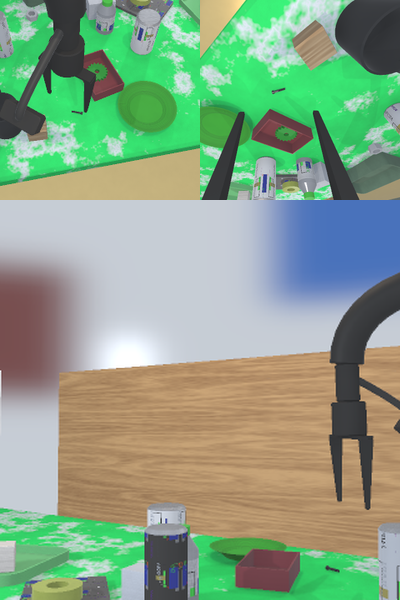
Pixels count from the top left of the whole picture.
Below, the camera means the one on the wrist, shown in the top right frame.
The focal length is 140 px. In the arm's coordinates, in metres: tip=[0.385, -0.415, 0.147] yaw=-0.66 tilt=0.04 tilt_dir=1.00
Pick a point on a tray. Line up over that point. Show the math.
Tray: pixel (271, 128)
Where the gripper would land: (278, 70)
Error right in the image ≈ -0.019 m
Error up in the image ≈ -0.159 m
Image right, in the arm's axes = (cos(yaw), sin(yaw)) = (cos(-0.66), sin(-0.66)) = (0.790, -0.613)
Image up, in the arm's axes = (-sin(yaw), cos(yaw)) = (0.613, 0.790)
Move = error right × image right + error up × image up = -0.019 × (0.790, -0.613) + (-0.159) × (0.613, 0.790) = (-0.112, -0.114) m
Target = tip + move = (0.385, -0.415) + (-0.112, -0.114) = (0.273, -0.529) m
Length of the move = √((-0.112)² + (-0.114)²) = 0.160 m
Already lined up (within 0.02 m)? 0.160 ≥ 0.02, so no
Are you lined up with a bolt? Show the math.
Bolt: pixel (278, 90)
Where the gripper would land: (278, 70)
Error right in the image ≈ -0.001 m
Error up in the image ≈ -0.041 m
Image right, in the arm's axes = (cos(yaw), sin(yaw)) = (cos(-0.66), sin(-0.66)) = (0.790, -0.613)
Image up, in the arm's axes = (-sin(yaw), cos(yaw)) = (0.613, 0.790)
Move = error right × image right + error up × image up = -0.001 × (0.790, -0.613) + (-0.041) × (0.613, 0.790) = (-0.026, -0.032) m
Target = tip + move = (0.385, -0.415) + (-0.026, -0.032) = (0.359, -0.447) m
Length of the move = √((-0.026)² + (-0.032)²) = 0.041 m
Lined up (within 0.02 m)? 0.041 ≥ 0.02, so no
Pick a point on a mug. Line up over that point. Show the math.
Mug: pixel (385, 39)
Where the gripper would land: (278, 70)
Error right in the image ≈ 0.161 m
Error up in the image ≈ 0.062 m
Image right, in the arm's axes = (cos(yaw), sin(yaw)) = (cos(-0.66), sin(-0.66)) = (0.790, -0.613)
Image up, in the arm's axes = (-sin(yaw), cos(yaw)) = (0.613, 0.790)
Move = error right × image right + error up × image up = 0.161 × (0.790, -0.613) + 0.062 × (0.613, 0.790) = (0.165, -0.050) m
Target = tip + move = (0.385, -0.415) + (0.165, -0.050) = (0.550, -0.465) m
Length of the move = √(0.165² + (-0.050)²) = 0.172 m
Already lined up (within 0.02 m)? 0.172 ≥ 0.02, so no
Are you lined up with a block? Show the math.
Block: pixel (314, 45)
Where the gripper would land: (278, 70)
Error right in the image ≈ 0.050 m
Error up in the image ≈ 0.060 m
Image right, in the arm's axes = (cos(yaw), sin(yaw)) = (cos(-0.66), sin(-0.66)) = (0.790, -0.613)
Image up, in the arm's axes = (-sin(yaw), cos(yaw)) = (0.613, 0.790)
Move = error right × image right + error up × image up = 0.050 × (0.790, -0.613) + 0.060 × (0.613, 0.790) = (0.076, 0.017) m
Target = tip + move = (0.385, -0.415) + (0.076, 0.017) = (0.461, -0.398) m
Length of the move = √(0.076² + 0.017²) = 0.078 m
Lined up (within 0.02 m)? 0.078 ≥ 0.02, so no
